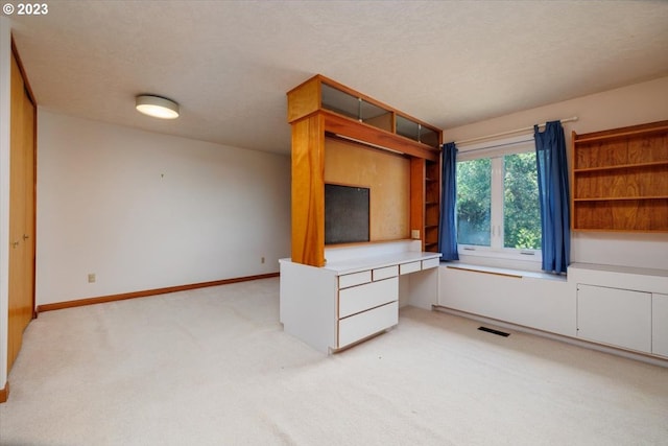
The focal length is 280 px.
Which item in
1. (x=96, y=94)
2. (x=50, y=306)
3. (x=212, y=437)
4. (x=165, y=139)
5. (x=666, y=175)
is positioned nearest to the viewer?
(x=212, y=437)

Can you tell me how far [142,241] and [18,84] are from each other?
97.9 inches

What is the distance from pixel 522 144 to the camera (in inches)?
139

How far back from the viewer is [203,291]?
4727 millimetres

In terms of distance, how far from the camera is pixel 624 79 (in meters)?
2.72

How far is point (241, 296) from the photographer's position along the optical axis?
14.8 feet

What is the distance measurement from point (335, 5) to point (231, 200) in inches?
167

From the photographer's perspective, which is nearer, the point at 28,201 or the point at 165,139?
the point at 28,201

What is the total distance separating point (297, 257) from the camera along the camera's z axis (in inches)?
117

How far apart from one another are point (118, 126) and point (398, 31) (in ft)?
13.9

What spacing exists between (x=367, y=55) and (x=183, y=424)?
9.60 feet

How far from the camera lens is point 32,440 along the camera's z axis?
1.57 meters

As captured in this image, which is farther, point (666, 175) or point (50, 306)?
point (50, 306)

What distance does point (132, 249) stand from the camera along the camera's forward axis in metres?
4.34

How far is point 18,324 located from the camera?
2.57 meters

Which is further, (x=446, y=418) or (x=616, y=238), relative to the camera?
(x=616, y=238)

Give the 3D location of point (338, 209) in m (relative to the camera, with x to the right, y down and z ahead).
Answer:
(0.05, -0.15, 3.18)

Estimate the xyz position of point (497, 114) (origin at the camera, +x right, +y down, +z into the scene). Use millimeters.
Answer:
(2082, -1384, 3607)

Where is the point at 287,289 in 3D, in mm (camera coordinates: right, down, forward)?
(-507, 730, 3092)

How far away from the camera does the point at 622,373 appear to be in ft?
7.65

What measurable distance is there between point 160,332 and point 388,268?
2.56m

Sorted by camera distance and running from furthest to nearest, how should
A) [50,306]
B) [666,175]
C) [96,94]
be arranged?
[50,306]
[96,94]
[666,175]

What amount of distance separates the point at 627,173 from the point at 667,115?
1.92ft
